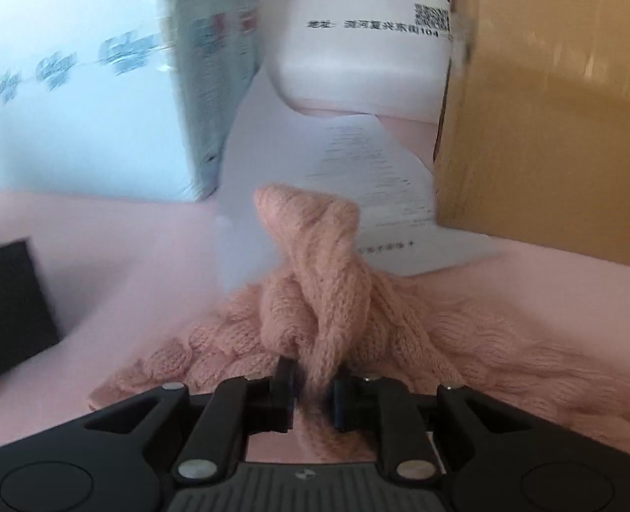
please estimate depth for the sweater at column 320, row 287
A: 0.503 m
B: 0.270 m
C: 0.145 m
Answer:
C
What's the range from the camera to the black block at column 1, row 307?
A: 0.295 m
B: 0.162 m
C: 0.089 m
D: 0.049 m
Answer:
B
Say the depth of the point at column 569, row 182.
A: 0.224 m
B: 0.343 m
C: 0.525 m
Answer:
A
